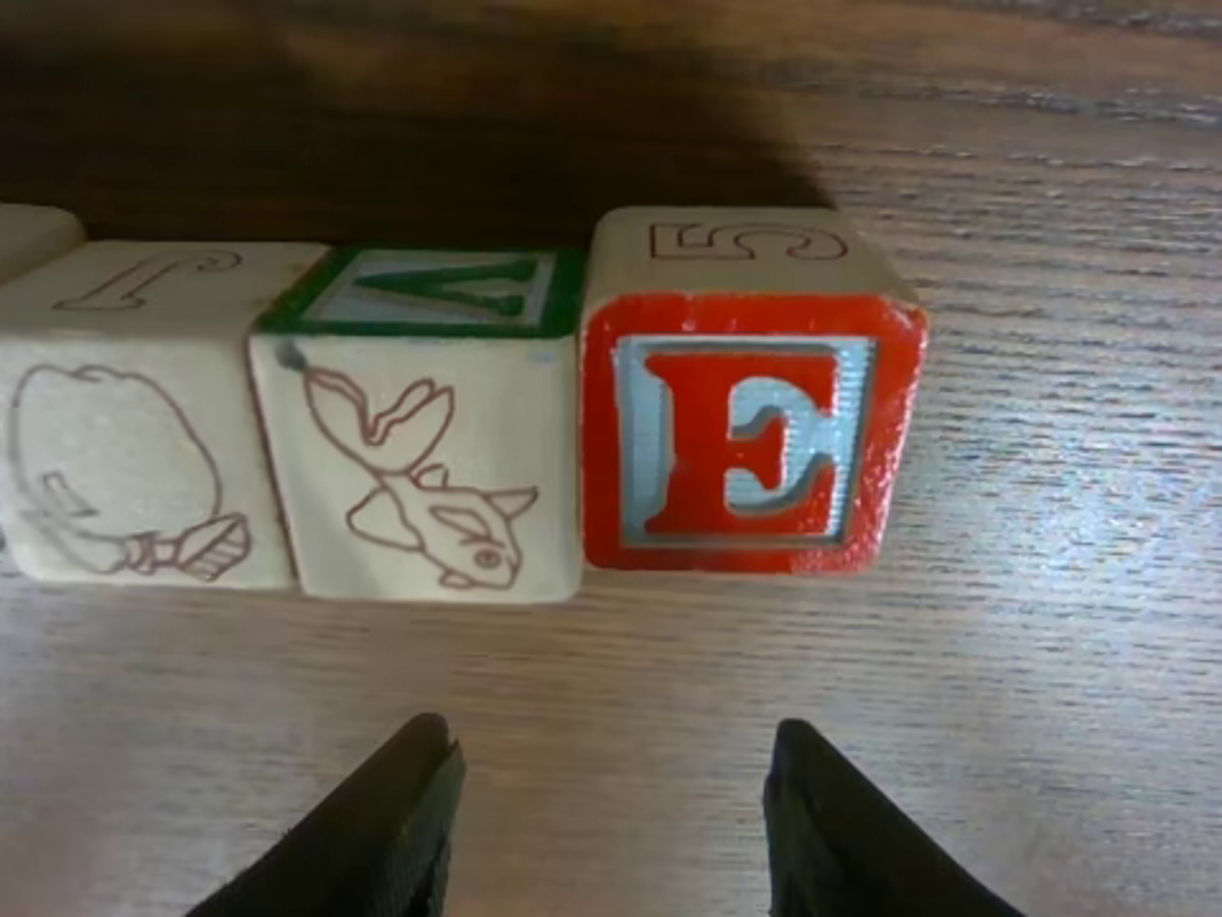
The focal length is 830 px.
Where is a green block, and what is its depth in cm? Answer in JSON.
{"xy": [378, 291], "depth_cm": 8.3}
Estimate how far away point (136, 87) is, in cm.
9.1
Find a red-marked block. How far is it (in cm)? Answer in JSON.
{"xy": [752, 342], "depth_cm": 7.3}
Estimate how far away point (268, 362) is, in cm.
7.4
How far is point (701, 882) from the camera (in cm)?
16.1
